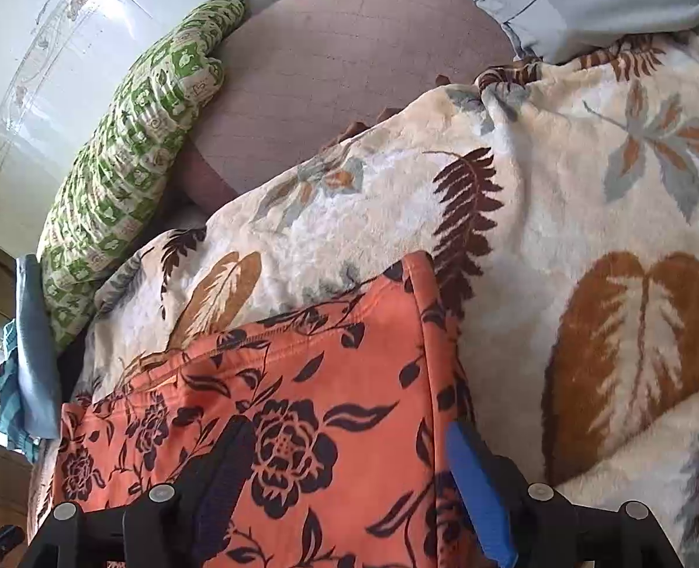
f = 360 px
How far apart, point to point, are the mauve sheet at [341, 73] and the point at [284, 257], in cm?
25.5

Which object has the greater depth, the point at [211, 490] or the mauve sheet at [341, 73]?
mauve sheet at [341, 73]

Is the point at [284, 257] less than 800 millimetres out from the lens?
yes

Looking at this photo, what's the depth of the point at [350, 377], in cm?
19.5

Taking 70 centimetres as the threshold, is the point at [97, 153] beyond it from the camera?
no

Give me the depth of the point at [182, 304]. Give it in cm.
40.9

